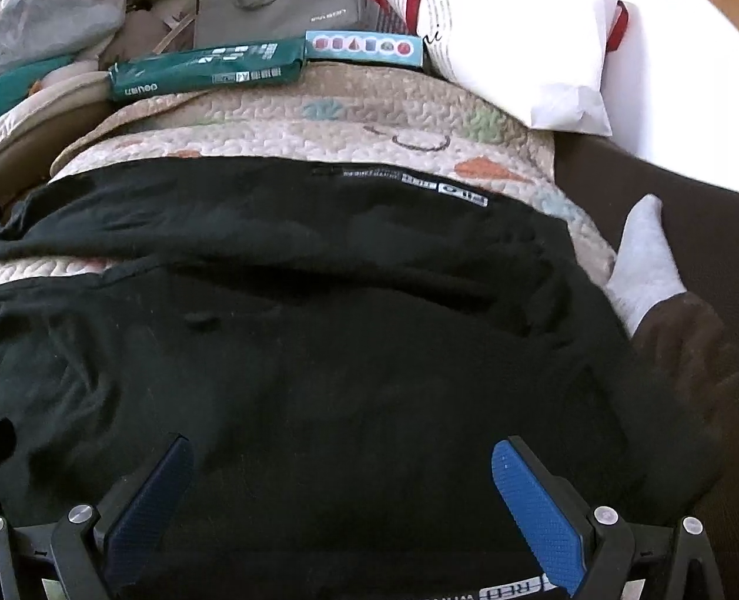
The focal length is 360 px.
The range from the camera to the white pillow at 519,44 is 37.7 cm.
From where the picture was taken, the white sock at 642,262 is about 24.6 cm away.
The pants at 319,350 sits 17.6 cm from the camera.
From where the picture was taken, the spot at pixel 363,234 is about 24.7 cm away.
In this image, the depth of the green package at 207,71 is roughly 41.7 cm.
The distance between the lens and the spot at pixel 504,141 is 52.4 cm.
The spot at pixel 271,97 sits 47.0 cm from the camera.
